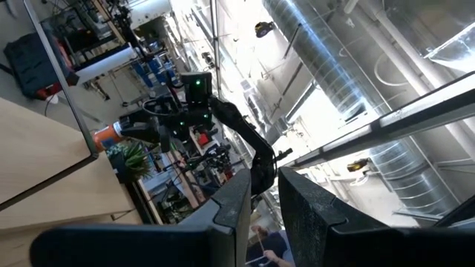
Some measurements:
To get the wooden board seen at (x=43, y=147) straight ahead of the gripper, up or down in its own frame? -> Down
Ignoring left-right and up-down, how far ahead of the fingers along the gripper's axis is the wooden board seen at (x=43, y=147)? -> 25.2 centimetres
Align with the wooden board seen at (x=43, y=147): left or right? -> Left
